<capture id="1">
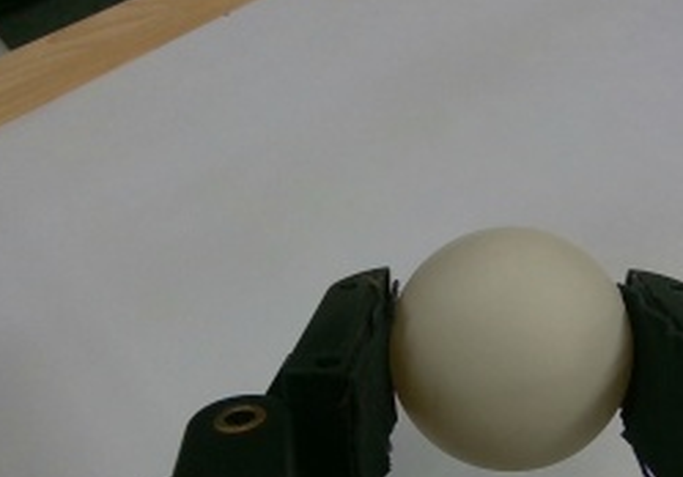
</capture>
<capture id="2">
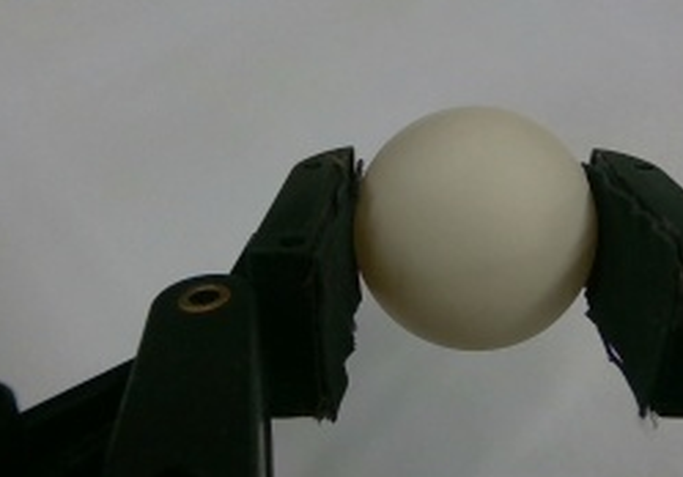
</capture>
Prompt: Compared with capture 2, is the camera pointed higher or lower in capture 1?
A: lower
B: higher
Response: B

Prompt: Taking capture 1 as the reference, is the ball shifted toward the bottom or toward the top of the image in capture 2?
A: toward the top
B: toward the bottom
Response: A

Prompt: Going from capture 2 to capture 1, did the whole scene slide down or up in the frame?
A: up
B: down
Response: B

